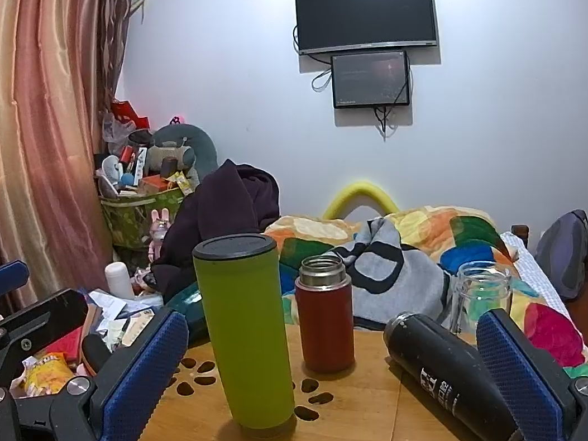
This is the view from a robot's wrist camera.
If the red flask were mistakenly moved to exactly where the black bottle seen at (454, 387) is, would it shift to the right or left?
right

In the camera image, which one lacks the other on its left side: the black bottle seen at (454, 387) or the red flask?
the red flask

